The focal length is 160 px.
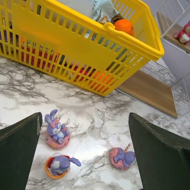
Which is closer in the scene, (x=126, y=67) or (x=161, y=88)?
(x=126, y=67)

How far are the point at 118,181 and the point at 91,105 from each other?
226mm

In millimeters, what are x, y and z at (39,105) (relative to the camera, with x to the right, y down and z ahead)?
(-151, 28, 420)

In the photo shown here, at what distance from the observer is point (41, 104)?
422 mm

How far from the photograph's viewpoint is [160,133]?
9.3cm

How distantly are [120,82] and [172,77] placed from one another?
1.811ft

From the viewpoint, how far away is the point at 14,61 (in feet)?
1.523

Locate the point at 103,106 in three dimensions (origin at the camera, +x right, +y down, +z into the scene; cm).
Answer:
(2.7, 3.8, 52.0)

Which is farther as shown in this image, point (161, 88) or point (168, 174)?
point (161, 88)

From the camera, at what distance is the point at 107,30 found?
0.321 meters

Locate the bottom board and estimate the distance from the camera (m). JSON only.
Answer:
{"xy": [149, 91], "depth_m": 0.672}

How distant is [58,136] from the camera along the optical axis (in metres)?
0.364

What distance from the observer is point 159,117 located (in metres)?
0.621

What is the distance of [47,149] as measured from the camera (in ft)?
1.191

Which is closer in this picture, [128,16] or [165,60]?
[128,16]

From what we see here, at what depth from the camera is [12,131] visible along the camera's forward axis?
0.314 feet

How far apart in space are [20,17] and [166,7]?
0.455 meters

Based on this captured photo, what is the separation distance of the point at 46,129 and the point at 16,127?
264mm
